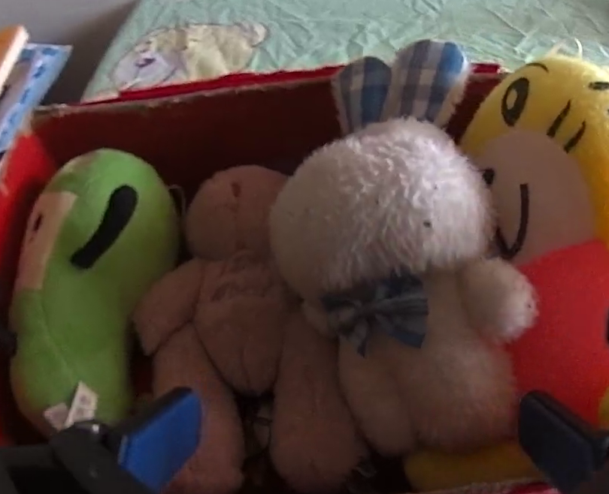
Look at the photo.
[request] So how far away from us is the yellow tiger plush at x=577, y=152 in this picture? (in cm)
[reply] 16.9 cm
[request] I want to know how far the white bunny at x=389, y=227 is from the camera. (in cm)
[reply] 16.7 cm
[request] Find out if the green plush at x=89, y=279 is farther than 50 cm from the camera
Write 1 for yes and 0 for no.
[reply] 0
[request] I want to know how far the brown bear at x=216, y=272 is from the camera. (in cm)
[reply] 23.6 cm
